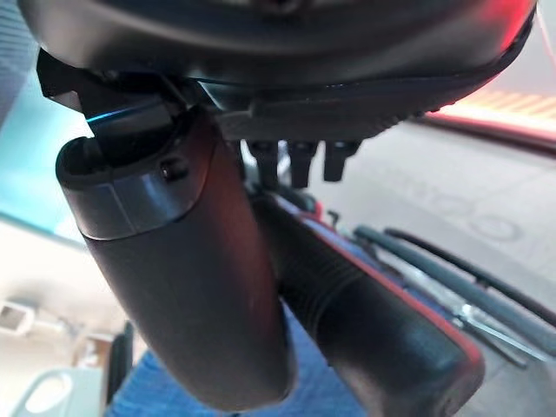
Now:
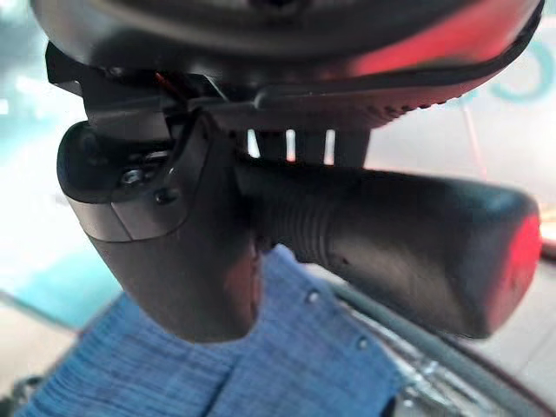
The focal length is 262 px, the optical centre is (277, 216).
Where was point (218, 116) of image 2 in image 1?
on the gripper
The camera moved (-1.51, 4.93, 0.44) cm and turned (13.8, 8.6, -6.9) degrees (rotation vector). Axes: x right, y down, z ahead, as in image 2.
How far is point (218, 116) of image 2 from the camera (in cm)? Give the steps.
Match in image 1: it moves with the camera, so can't triangulate
Depth ~ 6.3 cm
